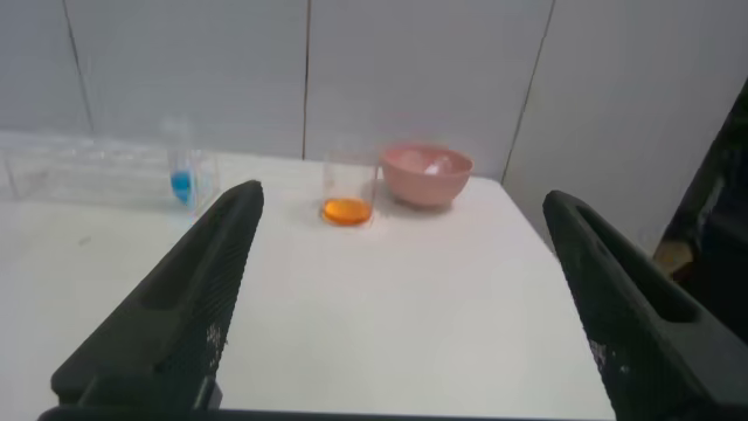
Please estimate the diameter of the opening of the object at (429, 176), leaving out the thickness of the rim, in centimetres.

Around 14.0 cm.

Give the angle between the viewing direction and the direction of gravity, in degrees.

Around 63 deg.

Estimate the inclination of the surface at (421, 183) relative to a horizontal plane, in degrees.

Around 72 deg.

